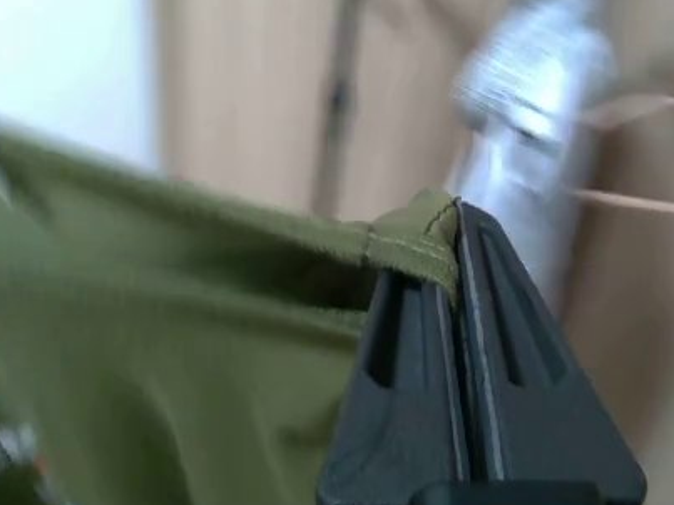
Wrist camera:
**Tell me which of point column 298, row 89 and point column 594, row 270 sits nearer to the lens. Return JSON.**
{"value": "point column 594, row 270"}

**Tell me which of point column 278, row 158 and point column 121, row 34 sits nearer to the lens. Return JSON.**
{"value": "point column 278, row 158"}

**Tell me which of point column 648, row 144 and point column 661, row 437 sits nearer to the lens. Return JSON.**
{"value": "point column 648, row 144"}

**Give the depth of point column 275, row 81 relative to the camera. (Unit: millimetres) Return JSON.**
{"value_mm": 1058}

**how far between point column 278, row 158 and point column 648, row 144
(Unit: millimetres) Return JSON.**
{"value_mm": 730}

